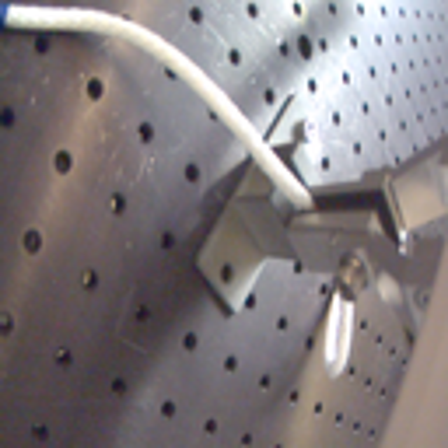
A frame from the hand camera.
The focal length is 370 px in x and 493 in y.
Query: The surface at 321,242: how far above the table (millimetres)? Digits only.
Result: 57
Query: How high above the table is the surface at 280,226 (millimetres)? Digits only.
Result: 26
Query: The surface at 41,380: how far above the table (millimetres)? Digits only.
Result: 0
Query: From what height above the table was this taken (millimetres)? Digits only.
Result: 140
